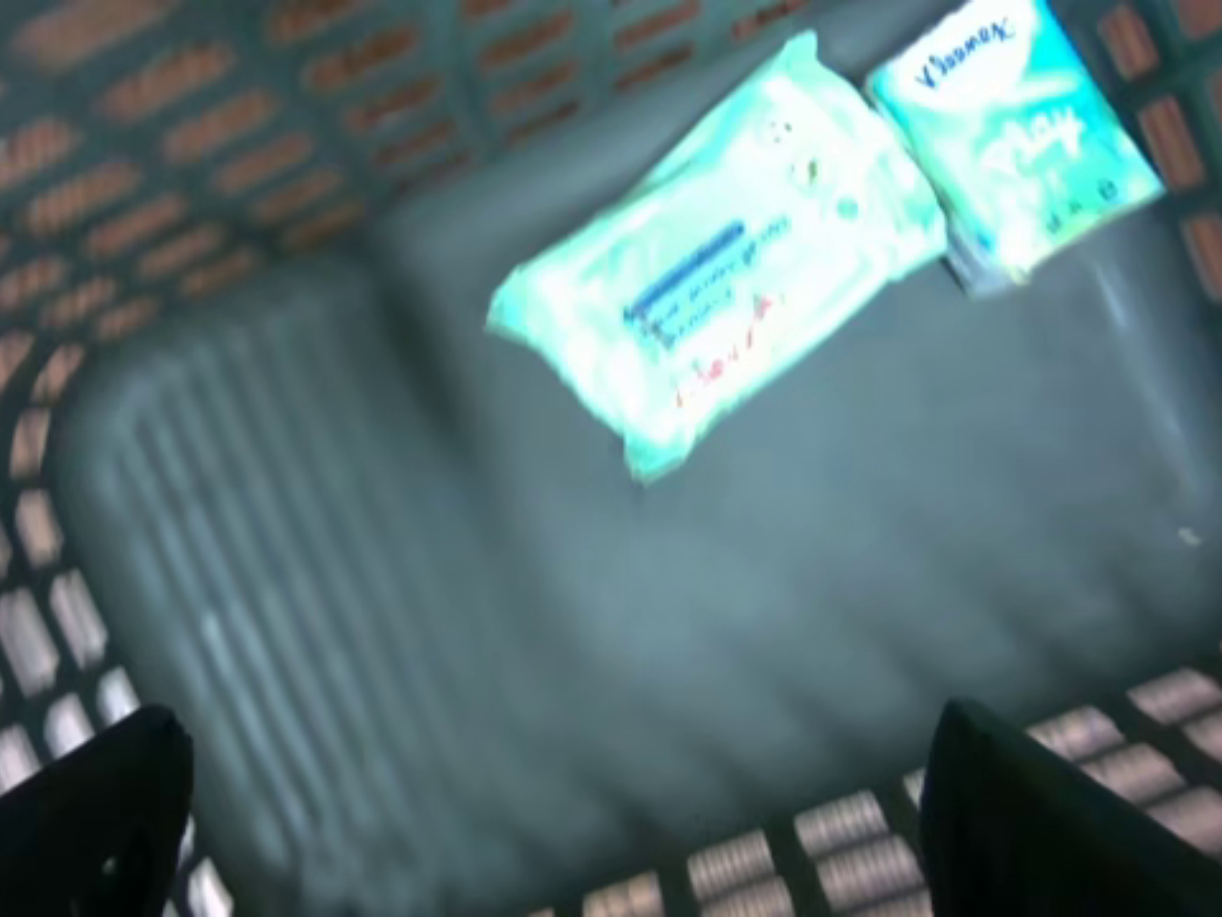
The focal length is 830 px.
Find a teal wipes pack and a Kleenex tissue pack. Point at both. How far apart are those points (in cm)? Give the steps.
Teal wipes pack: pixel (777, 217), depth ≈ 24.7 cm
Kleenex tissue pack: pixel (1022, 149), depth ≈ 23.6 cm
Gap across the image ≈ 7.0 cm
Depth gap = 24.7 - 23.6 = 1.1 cm
Straight-line distance = √(gap across the image² + depth gap²) = √(7.0² + 1.1²) = 7.1 cm
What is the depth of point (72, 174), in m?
0.178
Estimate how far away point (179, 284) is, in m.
0.249
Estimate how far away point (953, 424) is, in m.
0.267
